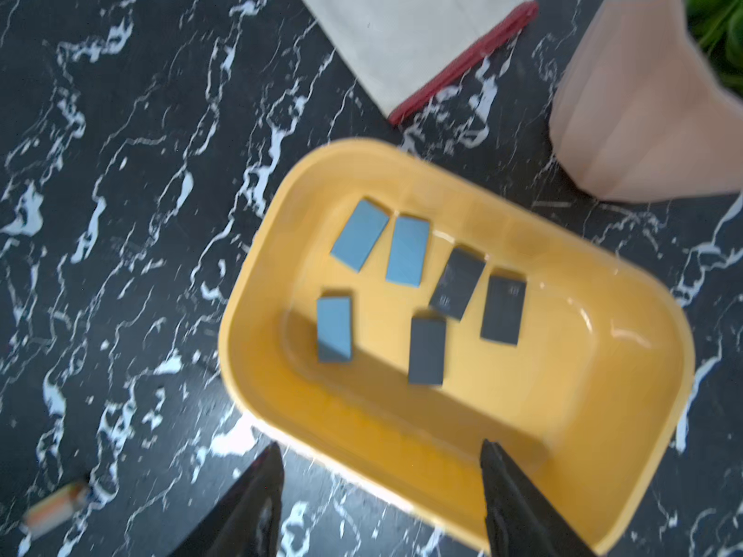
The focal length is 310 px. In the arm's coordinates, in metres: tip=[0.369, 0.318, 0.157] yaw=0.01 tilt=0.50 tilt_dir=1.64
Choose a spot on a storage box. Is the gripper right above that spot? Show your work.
Storage box: at (579, 385)
Spot straight below the gripper: (394, 361)
Gap right in the picture: about 0.134 m
Gap up in the picture: about -0.013 m
Picture right, in the arm's axes = (cos(yaw), sin(yaw)) = (cos(0.01), sin(0.01)) = (1.000, 0.010)
Picture up, in the arm's axes = (-sin(yaw), cos(yaw)) = (-0.010, 1.000)
Move = gap right * picture right + gap up * picture up = 0.134 * (1.000, 0.010) + (-0.013) * (-0.010, 1.000) = (0.134, -0.012) m
Target = tip + move = (0.369, 0.318) + (0.134, -0.012) = (0.503, 0.306) m
Length of the move = sqrt(0.134^2 + (-0.012)^2) = 0.135 m
Lined up (within 0.02 m)? 0.135 >= 0.02, so no
